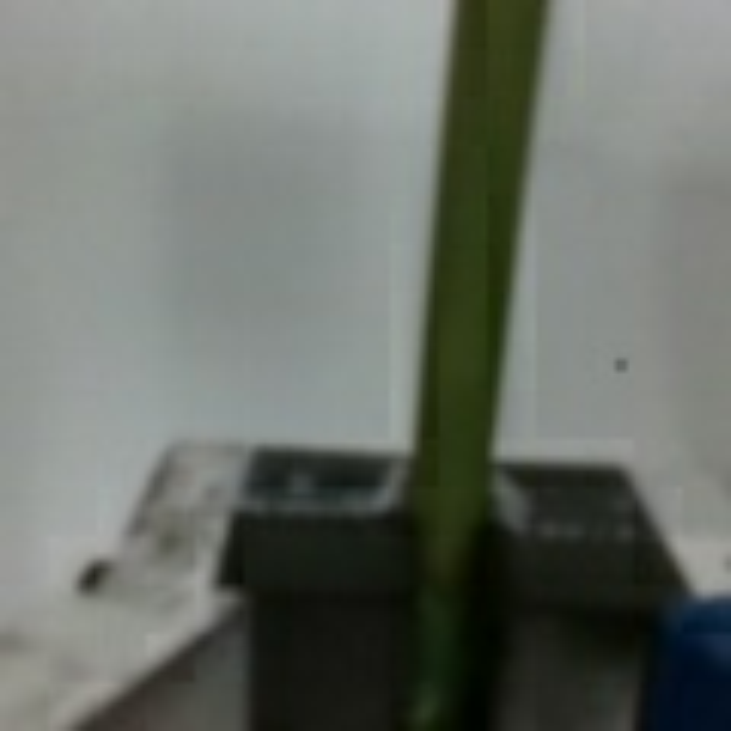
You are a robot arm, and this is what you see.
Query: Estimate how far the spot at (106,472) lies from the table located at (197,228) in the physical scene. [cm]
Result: 8.4 centimetres
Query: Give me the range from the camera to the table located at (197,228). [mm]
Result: 262 millimetres
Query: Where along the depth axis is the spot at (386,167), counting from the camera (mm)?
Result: 260 millimetres
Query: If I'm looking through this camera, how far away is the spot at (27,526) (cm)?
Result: 29.5 centimetres
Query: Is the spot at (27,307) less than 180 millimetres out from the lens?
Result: no
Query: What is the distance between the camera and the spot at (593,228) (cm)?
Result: 27.1 centimetres
